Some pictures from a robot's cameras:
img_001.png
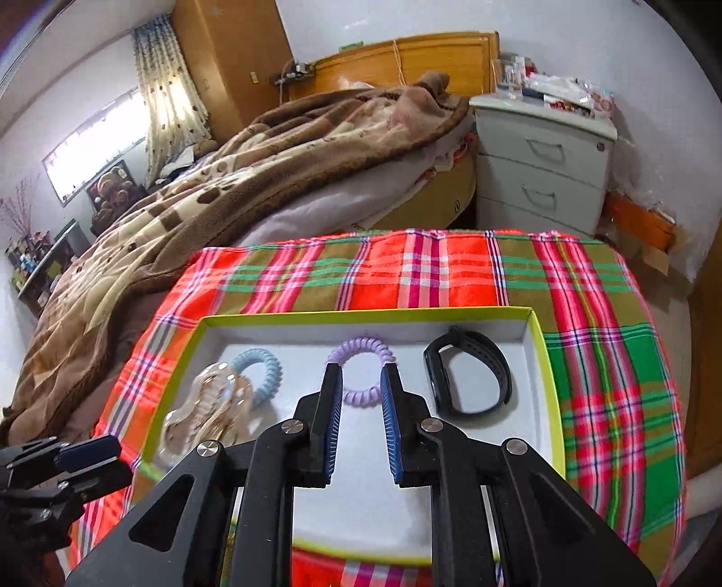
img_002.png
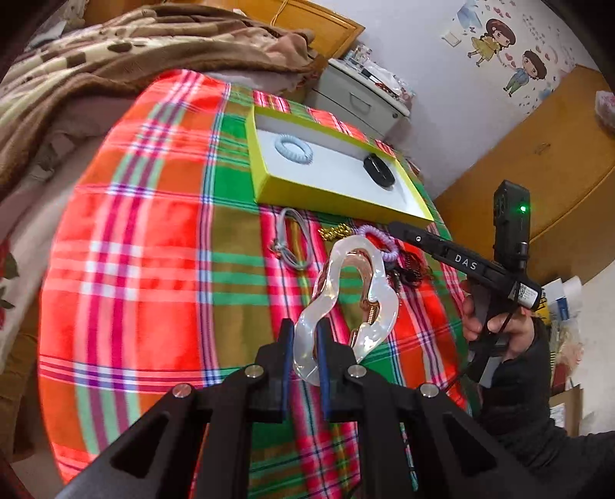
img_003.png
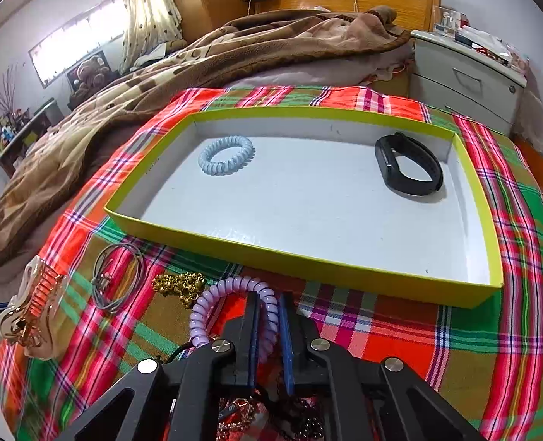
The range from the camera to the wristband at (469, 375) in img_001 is 17.5 cm.
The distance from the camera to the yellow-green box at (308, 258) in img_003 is 11.0 cm.
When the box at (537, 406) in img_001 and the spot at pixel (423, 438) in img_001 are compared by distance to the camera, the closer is the spot at pixel (423, 438) in img_001.
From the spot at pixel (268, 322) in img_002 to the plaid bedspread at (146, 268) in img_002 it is 9.3 cm.
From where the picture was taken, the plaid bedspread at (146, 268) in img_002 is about 13.2 cm away.
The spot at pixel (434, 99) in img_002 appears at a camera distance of 97.0 cm.
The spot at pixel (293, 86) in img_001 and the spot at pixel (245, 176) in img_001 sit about 134.7 cm from each other.
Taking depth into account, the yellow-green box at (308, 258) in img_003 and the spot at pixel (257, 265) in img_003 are 3.8 cm apart.
